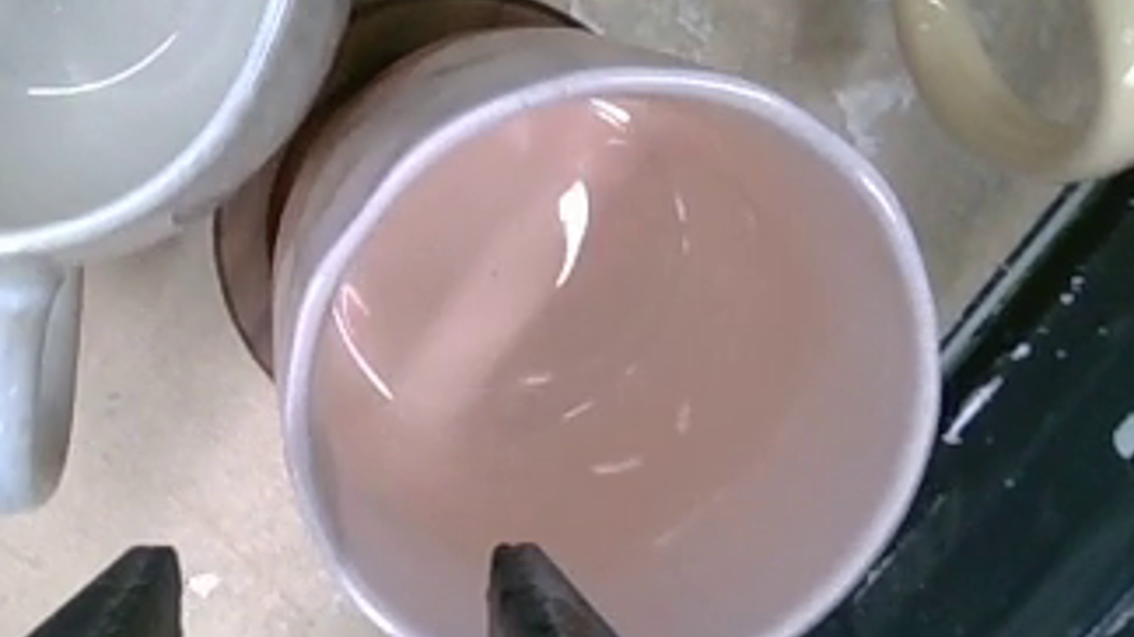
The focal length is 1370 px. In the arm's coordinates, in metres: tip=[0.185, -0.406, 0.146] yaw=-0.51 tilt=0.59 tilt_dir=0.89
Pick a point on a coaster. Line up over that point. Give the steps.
Coaster: pixel (250, 246)
Where the gripper would land: (320, 499)
Error right in the picture ≈ -0.007 m
Error up in the picture ≈ 0.015 m
Picture right, in the arm's axes = (cos(yaw), sin(yaw)) = (cos(-0.51), sin(-0.51)) = (0.873, -0.488)
Picture up, in the arm's axes = (-sin(yaw), cos(yaw)) = (0.488, 0.873)
Move = error right · picture right + error up · picture up = -0.007 · (0.873, -0.488) + 0.015 · (0.488, 0.873) = (0.001, 0.017) m
Target = tip + move = (0.185, -0.406) + (0.001, 0.017) = (0.186, -0.389) m
Length of the move = √(0.001² + 0.017²) = 0.017 m
Lined up to begin with (within 0.02 m)? 0.017 < 0.02, so yes
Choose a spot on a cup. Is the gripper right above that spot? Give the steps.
Cup: pixel (607, 351)
Where the gripper would land: (320, 499)
Error right in the picture ≈ 0.058 m
Error up in the picture ≈ -0.003 m
Picture right, in the arm's axes = (cos(yaw), sin(yaw)) = (cos(-0.51), sin(-0.51)) = (0.873, -0.488)
Picture up, in the arm's axes = (-sin(yaw), cos(yaw)) = (0.488, 0.873)
Move = error right · picture right + error up · picture up = 0.058 · (0.873, -0.488) + (-0.003) · (0.488, 0.873) = (0.049, -0.031) m
Target = tip + move = (0.185, -0.406) + (0.049, -0.031) = (0.234, -0.437) m
Length of the move = √(0.049² + (-0.031)²) = 0.058 m
Lined up (within 0.02 m)? 0.058 ≥ 0.02, so no
